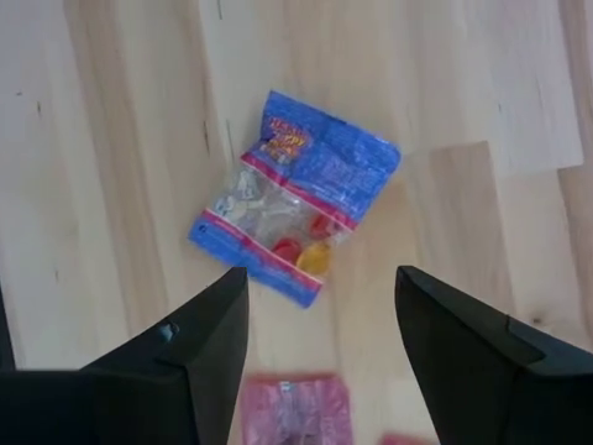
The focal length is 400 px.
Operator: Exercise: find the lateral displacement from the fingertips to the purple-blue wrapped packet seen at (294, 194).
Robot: Left 0.011 meters.
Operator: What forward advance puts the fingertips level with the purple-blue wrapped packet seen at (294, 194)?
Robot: 0.096 meters.
